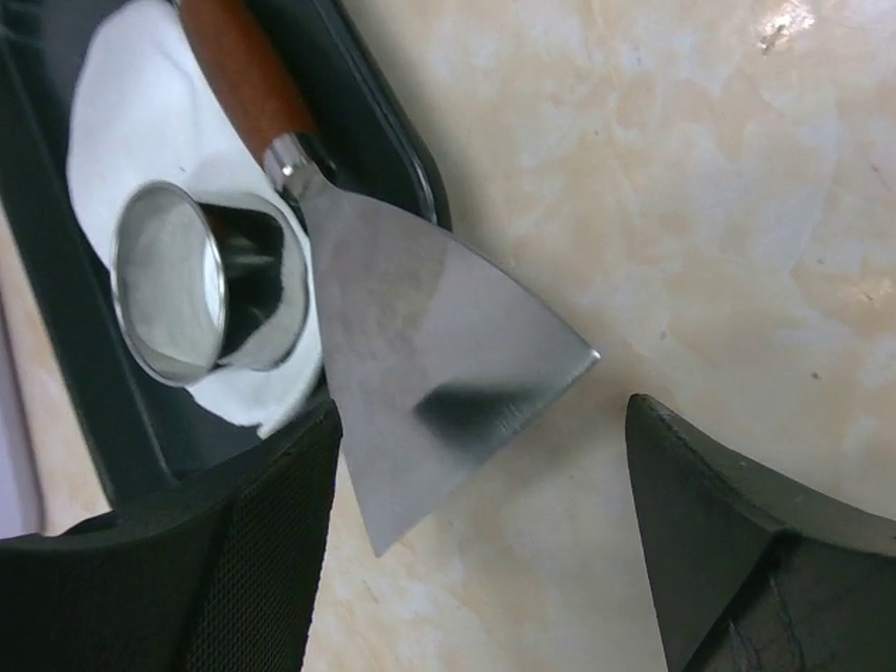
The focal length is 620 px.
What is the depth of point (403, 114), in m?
0.16
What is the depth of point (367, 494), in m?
0.17
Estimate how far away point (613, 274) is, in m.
0.15
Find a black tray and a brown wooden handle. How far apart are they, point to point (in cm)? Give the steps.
Black tray: pixel (16, 33), depth ~ 34.4 cm
Brown wooden handle: pixel (241, 65), depth ~ 19.0 cm
Gap across the image ~ 21.0 cm
Depth gap = 34.4 - 19.0 = 15.4 cm
Total distance = sqrt(gap across the image**2 + depth gap**2) = sqrt(21.0**2 + 15.4**2) = 26.0 cm
